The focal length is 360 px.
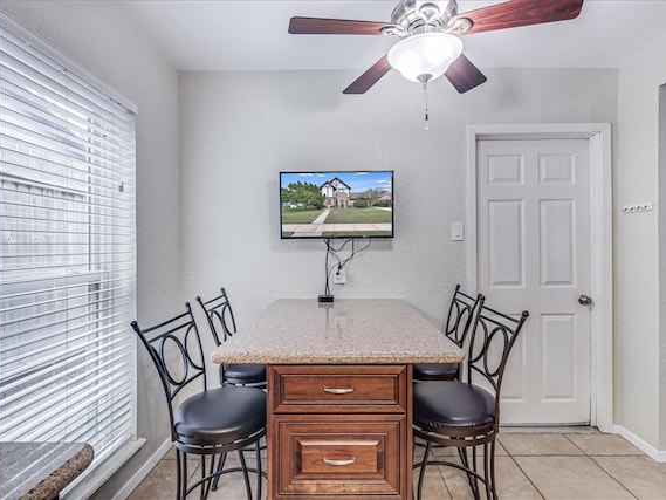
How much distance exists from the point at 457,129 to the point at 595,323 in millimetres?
1618

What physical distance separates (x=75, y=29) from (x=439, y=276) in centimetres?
228

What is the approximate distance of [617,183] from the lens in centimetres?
233

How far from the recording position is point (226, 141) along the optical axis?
8.14 ft

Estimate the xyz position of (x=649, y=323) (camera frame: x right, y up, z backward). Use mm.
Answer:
(1900, -443, -2102)

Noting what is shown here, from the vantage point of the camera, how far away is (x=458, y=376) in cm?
192

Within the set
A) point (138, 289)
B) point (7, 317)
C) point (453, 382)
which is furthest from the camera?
point (138, 289)

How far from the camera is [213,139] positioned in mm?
2480

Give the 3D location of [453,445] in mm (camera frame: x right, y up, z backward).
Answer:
(472, -763, -1390)

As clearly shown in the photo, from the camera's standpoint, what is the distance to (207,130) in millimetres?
2480

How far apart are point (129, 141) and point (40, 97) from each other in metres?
0.58

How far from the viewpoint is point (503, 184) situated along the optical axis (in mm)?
2427

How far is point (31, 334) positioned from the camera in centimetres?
134

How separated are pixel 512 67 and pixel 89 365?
296 cm

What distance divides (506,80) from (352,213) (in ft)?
4.51

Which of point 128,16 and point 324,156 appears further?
point 324,156

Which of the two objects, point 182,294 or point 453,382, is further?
point 182,294

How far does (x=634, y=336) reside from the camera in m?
2.21

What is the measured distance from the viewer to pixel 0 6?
1.20 metres

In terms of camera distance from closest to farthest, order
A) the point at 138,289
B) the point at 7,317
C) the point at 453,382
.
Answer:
the point at 7,317, the point at 453,382, the point at 138,289

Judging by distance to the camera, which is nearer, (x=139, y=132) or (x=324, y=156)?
(x=139, y=132)

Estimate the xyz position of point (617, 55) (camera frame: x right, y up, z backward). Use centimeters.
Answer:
(178, 122, -220)

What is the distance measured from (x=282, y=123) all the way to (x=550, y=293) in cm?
217
